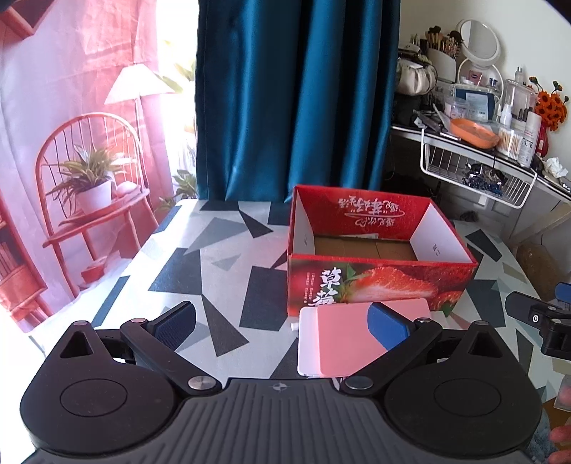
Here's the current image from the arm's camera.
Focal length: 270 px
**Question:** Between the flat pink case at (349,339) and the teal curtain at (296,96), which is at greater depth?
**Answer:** The teal curtain

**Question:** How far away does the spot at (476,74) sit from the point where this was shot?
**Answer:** Approx. 690 mm

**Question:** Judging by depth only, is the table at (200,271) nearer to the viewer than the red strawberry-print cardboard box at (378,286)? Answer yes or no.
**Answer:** No

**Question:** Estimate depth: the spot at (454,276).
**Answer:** Approx. 352 mm

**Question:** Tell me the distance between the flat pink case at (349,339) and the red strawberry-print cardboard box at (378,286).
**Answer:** Approx. 90 mm

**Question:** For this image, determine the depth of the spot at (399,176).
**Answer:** Approx. 1023 mm

